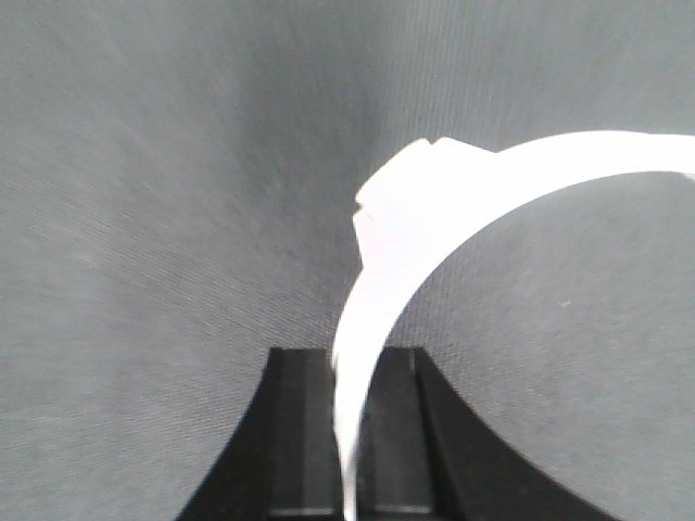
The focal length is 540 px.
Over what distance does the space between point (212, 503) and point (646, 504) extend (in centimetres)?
23.8

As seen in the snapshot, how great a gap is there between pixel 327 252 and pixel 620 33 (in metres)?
0.157

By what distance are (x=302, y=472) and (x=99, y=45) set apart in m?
0.215

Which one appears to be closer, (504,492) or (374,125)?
(504,492)

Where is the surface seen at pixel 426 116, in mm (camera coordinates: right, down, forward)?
(35, -54, 232)

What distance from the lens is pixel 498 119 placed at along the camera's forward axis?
9.11 inches

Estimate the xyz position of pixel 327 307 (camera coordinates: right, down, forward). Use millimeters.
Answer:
(-8, 29, 233)

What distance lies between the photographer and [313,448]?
8.6 cm

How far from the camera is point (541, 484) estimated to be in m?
0.071

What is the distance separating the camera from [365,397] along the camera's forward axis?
96 mm

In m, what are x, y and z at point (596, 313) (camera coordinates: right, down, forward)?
(0.110, 0.031, 0.233)

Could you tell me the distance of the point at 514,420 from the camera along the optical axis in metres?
0.234

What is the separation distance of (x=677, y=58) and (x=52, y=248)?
28.1cm

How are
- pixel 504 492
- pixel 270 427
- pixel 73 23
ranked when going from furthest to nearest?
pixel 73 23, pixel 270 427, pixel 504 492

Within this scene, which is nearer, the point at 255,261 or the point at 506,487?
the point at 506,487

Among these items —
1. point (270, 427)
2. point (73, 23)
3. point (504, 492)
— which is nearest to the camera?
point (504, 492)

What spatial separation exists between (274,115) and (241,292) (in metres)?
0.078

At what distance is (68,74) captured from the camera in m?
0.231

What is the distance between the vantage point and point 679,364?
235 millimetres

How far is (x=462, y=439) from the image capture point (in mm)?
82

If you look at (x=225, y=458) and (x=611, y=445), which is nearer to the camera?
(x=225, y=458)

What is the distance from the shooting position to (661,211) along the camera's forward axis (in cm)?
23.2

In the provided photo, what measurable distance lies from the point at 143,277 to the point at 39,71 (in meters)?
0.099
